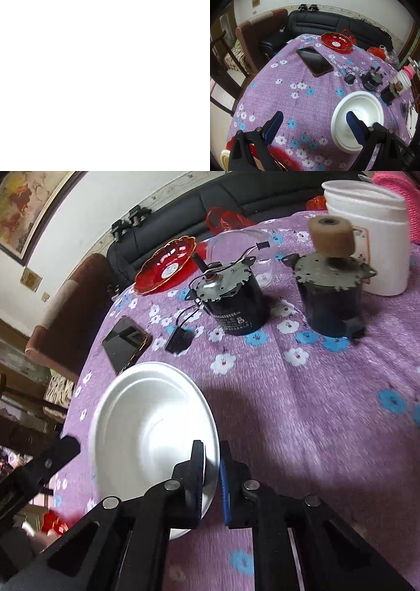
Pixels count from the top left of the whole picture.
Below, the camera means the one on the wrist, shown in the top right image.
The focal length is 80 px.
Does the purple flowered tablecloth at <301, 102> or the red scalloped dish at <336, 41> sit farther from the camera? Answer in JSON. Answer: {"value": "red scalloped dish"}
Does the point at <366, 116> or the sofa at <328, 25> sit farther from the camera? Answer in JSON. Answer: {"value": "sofa at <328, 25>"}
Does the black capacitor at <349, 78> or the phone at <315, 61> sit farther from the camera? Answer in JSON. Answer: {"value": "phone"}
